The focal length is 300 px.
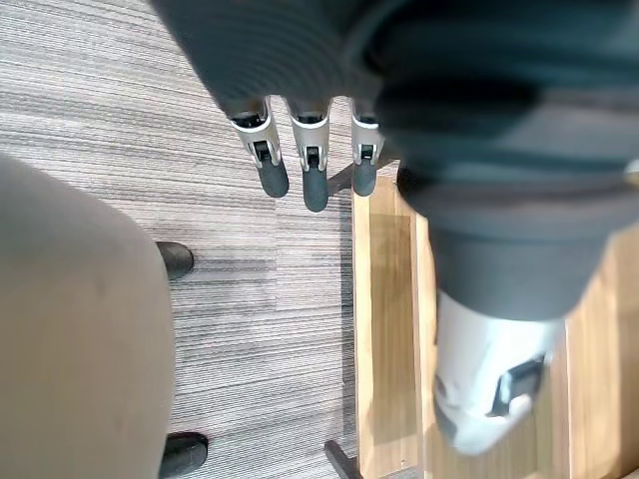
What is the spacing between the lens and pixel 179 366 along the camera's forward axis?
497 millimetres

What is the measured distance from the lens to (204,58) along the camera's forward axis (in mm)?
66

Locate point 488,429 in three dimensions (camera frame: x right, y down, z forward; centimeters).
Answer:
(3.9, 4.4, 7.3)

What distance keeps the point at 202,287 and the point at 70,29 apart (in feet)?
1.449

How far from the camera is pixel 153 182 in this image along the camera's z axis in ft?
1.605

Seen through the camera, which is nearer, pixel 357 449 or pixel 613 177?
pixel 613 177

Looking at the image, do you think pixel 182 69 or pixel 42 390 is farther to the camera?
pixel 182 69

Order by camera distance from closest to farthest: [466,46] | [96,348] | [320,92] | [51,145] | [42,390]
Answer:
[466,46] < [320,92] < [42,390] < [96,348] < [51,145]

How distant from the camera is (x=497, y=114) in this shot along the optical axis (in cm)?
4.6

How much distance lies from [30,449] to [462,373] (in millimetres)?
138

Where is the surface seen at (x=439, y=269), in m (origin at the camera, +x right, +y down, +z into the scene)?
(0.025, 0.005, 0.066)

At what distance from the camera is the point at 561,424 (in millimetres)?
238

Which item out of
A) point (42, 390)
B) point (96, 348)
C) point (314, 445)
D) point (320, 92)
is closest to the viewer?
point (320, 92)

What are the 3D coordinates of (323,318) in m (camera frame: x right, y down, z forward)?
(-0.009, 0.145, 0.609)

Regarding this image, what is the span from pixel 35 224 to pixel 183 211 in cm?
40.9

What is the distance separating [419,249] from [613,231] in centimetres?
34.1

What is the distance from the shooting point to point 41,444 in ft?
0.331

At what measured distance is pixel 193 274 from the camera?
509 mm

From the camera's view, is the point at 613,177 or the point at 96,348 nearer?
the point at 613,177

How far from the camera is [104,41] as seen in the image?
18.42 inches

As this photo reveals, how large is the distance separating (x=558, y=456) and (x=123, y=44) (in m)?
0.749

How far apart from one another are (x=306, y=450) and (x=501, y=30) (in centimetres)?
69.3

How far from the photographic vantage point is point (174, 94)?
1.661 ft
